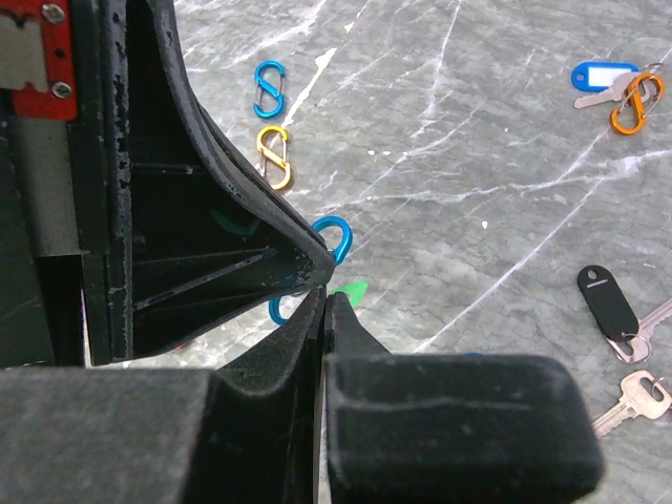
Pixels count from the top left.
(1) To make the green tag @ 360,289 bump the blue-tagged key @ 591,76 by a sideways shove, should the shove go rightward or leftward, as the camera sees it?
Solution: Rightward.
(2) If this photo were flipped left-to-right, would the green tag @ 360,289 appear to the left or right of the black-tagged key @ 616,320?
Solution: Right.
